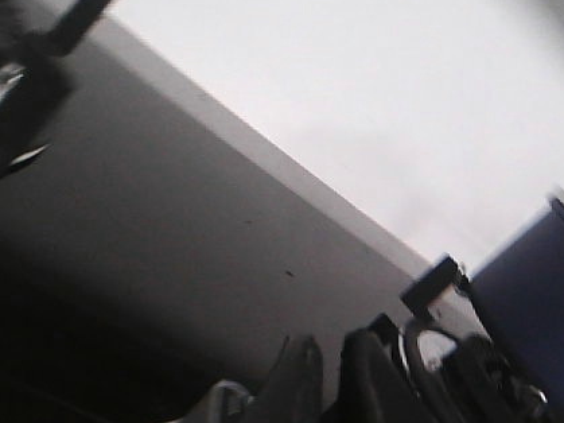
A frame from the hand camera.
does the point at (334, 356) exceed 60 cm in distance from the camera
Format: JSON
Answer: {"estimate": false}
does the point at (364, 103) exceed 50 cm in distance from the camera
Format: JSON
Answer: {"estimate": true}
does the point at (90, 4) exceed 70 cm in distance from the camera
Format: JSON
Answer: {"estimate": false}
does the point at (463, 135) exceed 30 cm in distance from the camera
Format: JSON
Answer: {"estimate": true}
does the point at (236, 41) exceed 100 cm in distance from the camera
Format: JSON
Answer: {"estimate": false}
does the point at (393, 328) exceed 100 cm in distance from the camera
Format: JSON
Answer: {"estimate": false}
